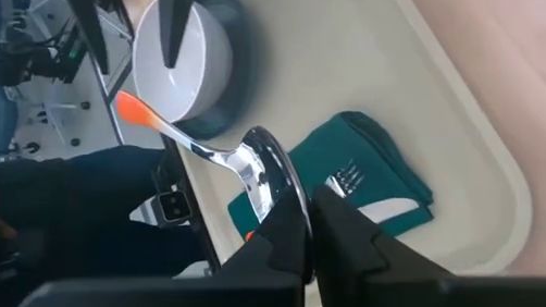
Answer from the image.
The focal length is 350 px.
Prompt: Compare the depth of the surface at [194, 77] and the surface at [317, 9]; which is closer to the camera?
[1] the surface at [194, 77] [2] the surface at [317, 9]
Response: 2

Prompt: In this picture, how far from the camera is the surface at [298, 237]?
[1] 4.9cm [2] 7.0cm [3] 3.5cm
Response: 2

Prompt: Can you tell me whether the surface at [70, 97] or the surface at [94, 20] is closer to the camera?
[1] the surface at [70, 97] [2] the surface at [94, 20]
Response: 2

